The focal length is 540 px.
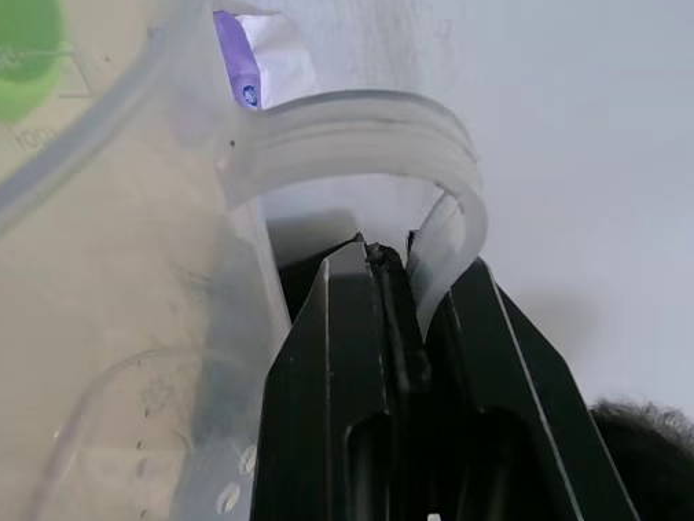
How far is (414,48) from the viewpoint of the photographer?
0.656 meters

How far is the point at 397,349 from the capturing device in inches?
2.56

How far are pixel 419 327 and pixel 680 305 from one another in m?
0.883

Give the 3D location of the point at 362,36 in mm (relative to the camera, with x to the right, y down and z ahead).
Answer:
(18, -272, 661)

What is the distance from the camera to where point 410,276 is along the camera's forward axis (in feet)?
0.246

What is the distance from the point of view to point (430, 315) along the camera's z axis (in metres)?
0.071

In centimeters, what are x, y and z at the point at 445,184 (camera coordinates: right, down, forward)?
(1.2, -0.9, 6.8)

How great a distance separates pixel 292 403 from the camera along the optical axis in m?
0.060

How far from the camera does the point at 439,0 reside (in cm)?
62.7

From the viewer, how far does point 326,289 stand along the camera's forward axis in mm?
68

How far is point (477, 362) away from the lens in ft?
0.206

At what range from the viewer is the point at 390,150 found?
0.220ft

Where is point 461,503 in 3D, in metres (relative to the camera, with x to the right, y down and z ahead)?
(0.014, 0.029, 0.064)

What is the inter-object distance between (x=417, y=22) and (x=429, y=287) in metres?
0.648

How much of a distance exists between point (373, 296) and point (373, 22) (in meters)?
0.654
